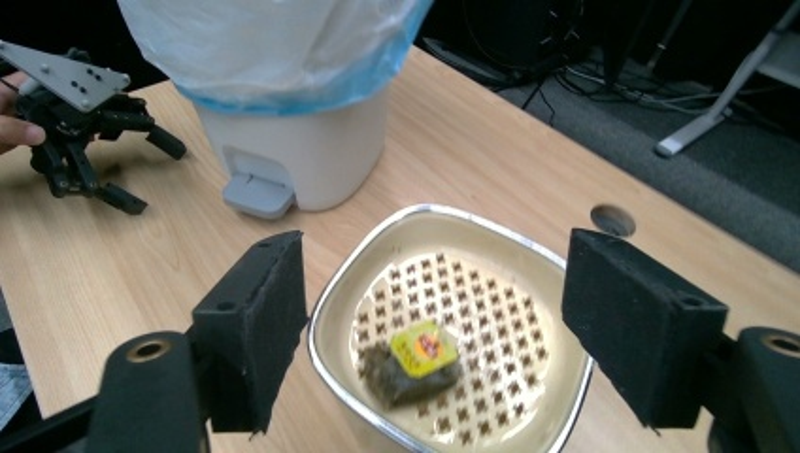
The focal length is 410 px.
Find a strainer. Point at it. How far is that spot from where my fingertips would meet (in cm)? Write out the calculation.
Where the fingertips would meet: at (431, 250), depth ≈ 11.2 cm
Strainer: at (440, 267), depth ≈ 27.4 cm
Ahead = object depth − fingertip depth = 27.4 − 11.2 = 16.2 cm
Right of the fingertips ≈ 1.9 cm
Down from the fingertips ≈ 2.1 cm
Distance = √(ahead² + right² + down²) = √(16.2² + 1.9² + 2.1²) = 16.4 cm
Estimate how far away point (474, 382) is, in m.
0.227
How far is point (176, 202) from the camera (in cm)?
43.4
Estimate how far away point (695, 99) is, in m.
1.794
